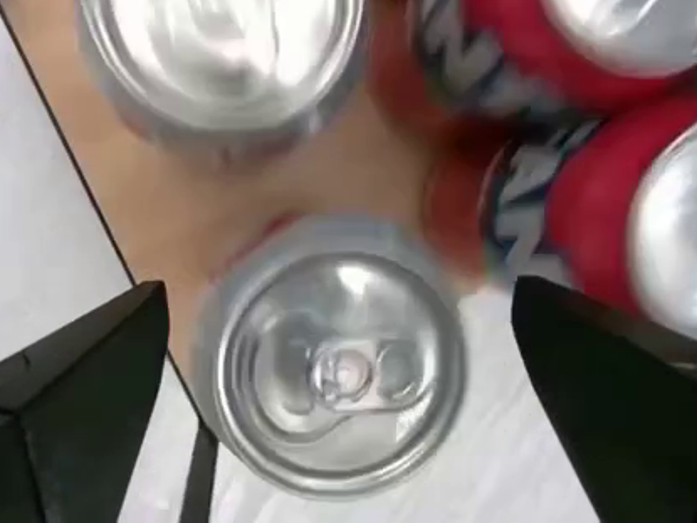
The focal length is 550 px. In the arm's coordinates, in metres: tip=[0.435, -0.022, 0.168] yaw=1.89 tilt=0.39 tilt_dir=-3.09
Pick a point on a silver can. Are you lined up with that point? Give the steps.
Silver can: pixel (338, 359)
Spot straight below the gripper: (337, 314)
Gap right in the image ≈ -0.003 m
Gap up in the image ≈ -0.005 m
Image right, in the arm's axes = (cos(yaw), sin(yaw)) = (cos(1.89), sin(1.89)) = (-0.314, 0.949)
Image up, in the arm's axes = (-sin(yaw), cos(yaw)) = (-0.949, -0.314)
Move = gap right × image right + gap up × image up = -0.003 × (-0.314, 0.949) + (-0.005) × (-0.949, -0.314) = (0.006, -0.001) m
Goal = tip + move = (0.435, -0.022) + (0.006, -0.001) = (0.441, -0.023) m
Length of the move = √(0.006² + (-0.001)²) = 0.006 m
Lined up (within 0.02 m)? 0.006 < 0.02, so yes
